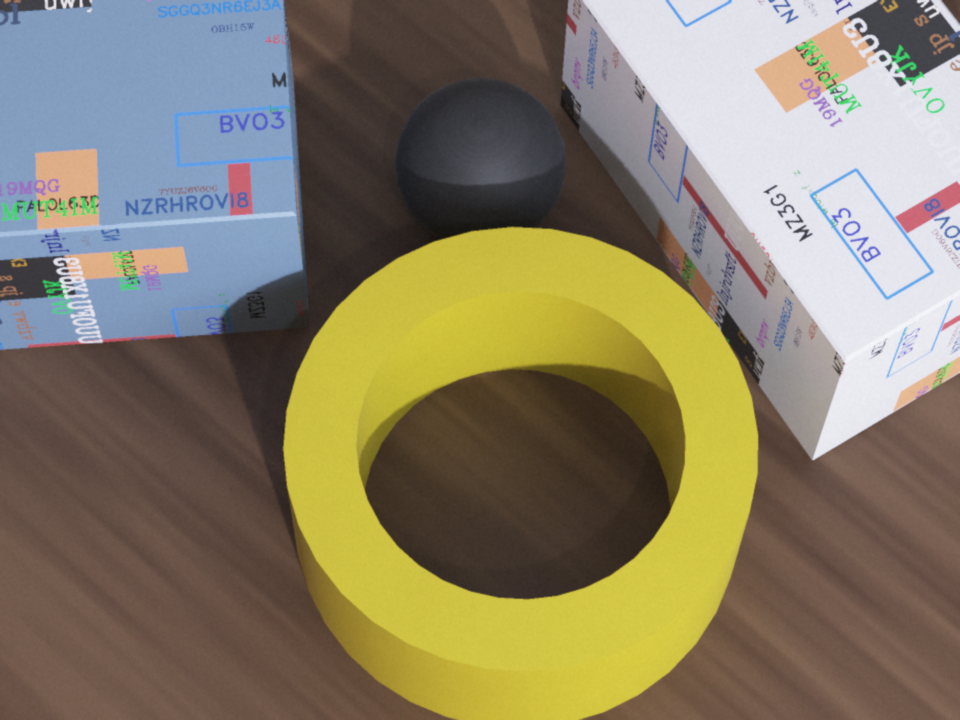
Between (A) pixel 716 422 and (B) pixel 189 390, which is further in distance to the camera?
(B) pixel 189 390

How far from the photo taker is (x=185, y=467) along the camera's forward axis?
0.700 metres

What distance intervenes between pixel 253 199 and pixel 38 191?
0.163 ft

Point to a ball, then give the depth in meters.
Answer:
[480,159], 0.688 meters

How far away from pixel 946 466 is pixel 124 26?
228 mm

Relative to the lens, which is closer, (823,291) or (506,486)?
(823,291)

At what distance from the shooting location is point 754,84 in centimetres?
67.0

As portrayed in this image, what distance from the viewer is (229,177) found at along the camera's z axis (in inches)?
25.86

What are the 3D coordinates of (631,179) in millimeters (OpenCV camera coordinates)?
(38, -46, 717)

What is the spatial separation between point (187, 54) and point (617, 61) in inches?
4.04

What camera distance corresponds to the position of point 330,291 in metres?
0.719

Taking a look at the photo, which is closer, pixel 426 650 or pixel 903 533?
pixel 426 650

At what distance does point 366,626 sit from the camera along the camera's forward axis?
0.644m

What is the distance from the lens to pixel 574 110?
0.730m

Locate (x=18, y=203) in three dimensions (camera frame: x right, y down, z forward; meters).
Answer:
(-0.107, -0.036, 0.654)

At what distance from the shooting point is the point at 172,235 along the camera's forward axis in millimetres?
658

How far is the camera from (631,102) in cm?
68.5

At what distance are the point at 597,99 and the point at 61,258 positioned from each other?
0.141 m
